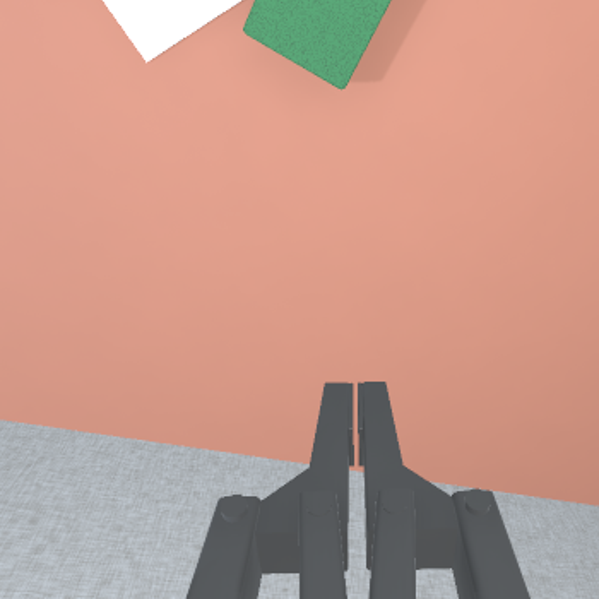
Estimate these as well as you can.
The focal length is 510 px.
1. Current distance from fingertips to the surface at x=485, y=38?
I'd put it at 29.6 cm.
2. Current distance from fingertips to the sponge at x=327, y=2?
I'd put it at 25.5 cm.
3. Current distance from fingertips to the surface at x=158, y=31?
I'd put it at 29.9 cm.
